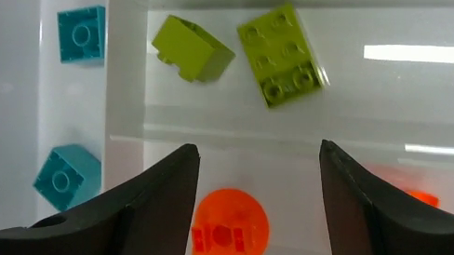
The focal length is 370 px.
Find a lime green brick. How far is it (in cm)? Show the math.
Position in the image: (183, 44)
Edges: (161, 29), (221, 75)
Span in pixels = sqrt((221 - 161)**2 + (75 - 29)**2) = 76 px
True span ~ 4.1 cm
Distance from the camera = focal length * true span / span in pixels = 370 * 4.1 / 76 = 20.0 cm
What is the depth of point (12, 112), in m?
0.24
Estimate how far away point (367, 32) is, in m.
0.19
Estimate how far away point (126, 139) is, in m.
0.20
